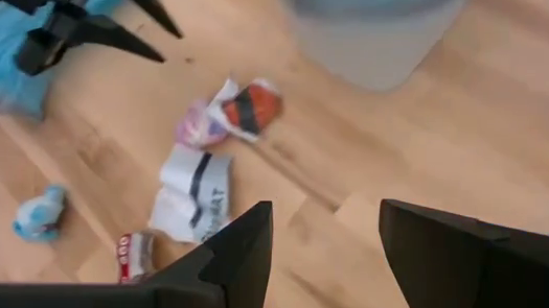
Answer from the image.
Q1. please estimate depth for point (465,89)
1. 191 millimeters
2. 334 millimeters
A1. 2

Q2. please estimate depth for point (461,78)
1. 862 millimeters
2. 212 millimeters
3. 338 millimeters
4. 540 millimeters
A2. 3

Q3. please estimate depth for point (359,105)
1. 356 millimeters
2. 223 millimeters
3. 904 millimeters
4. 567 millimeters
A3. 1

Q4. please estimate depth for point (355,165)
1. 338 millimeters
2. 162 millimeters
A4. 1

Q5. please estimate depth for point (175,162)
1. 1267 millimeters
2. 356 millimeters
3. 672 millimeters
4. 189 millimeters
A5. 2

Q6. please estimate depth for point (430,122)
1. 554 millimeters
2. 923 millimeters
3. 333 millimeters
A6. 3

